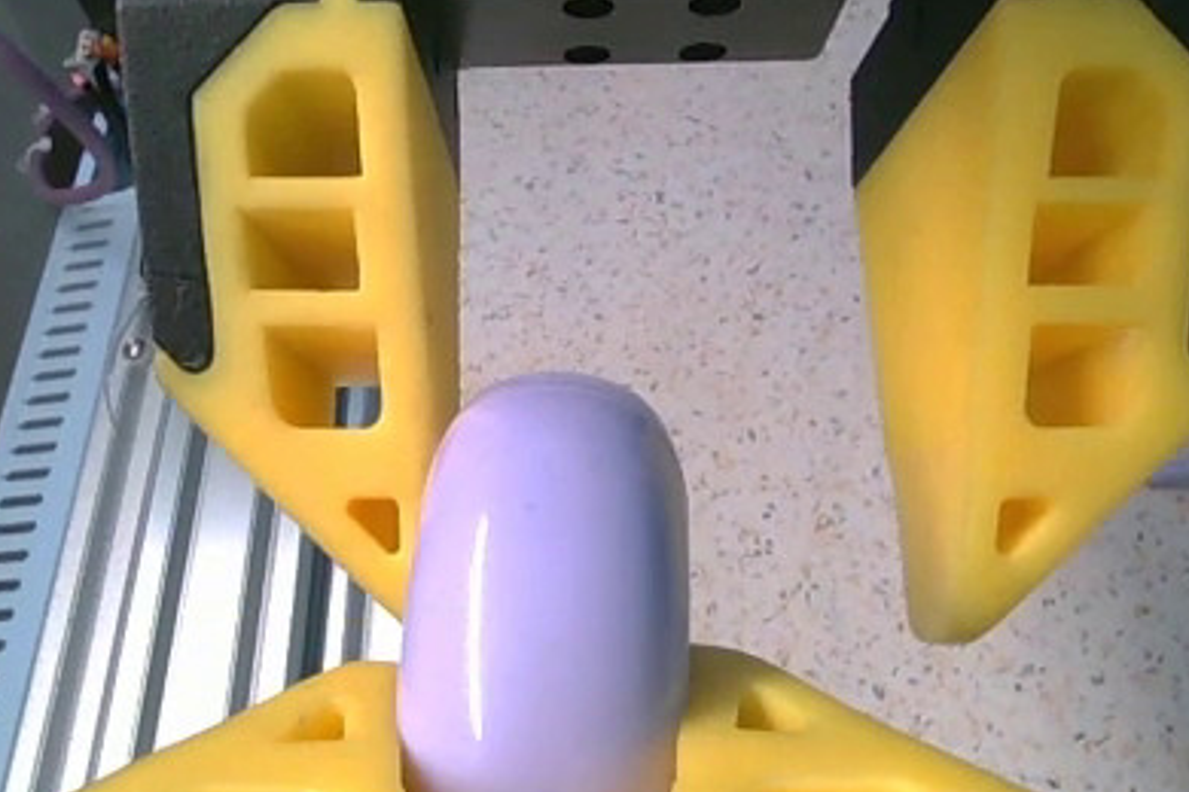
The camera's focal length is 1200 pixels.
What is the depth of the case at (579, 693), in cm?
7.9
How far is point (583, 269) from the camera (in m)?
0.45
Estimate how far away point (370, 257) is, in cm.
11.0
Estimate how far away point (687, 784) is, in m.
0.07
